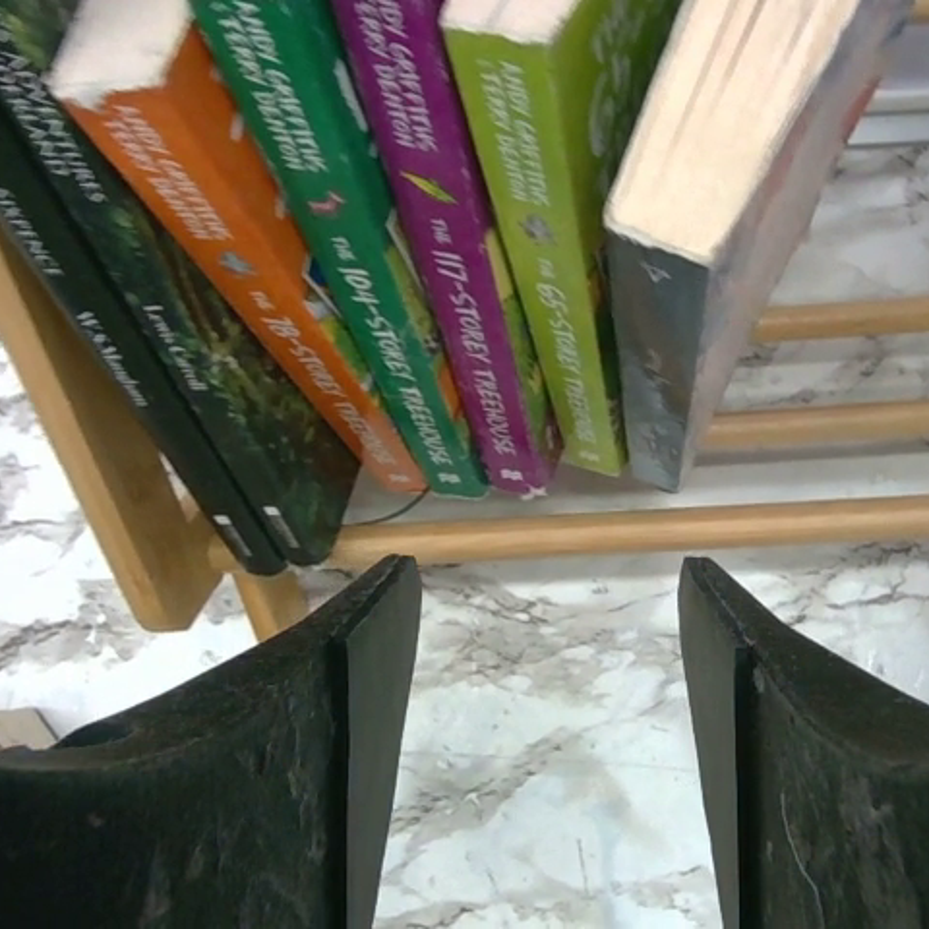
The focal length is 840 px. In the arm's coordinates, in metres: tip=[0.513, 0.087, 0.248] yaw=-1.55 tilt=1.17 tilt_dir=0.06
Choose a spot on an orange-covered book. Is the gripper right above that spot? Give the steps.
Orange-covered book: pixel (140, 91)
Spot straight below the gripper: (617, 662)
Gap right in the image ≈ -0.076 m
Gap up in the image ≈ 0.092 m
Image right, in the arm's axes = (cos(yaw), sin(yaw)) = (cos(-1.55), sin(-1.55)) = (0.021, -1.000)
Image up, in the arm's axes = (-sin(yaw), cos(yaw)) = (1.000, 0.021)
Move = gap right * image right + gap up * image up = -0.076 * (0.021, -1.000) + 0.092 * (1.000, 0.021) = (0.090, 0.078) m
Goal = tip + move = (0.513, 0.087) + (0.090, 0.078) = (0.603, 0.165) m
Distance to move = sqrt(0.090^2 + 0.078^2) = 0.119 m
Lined up (within 0.02 m)? 0.119 >= 0.02, so no
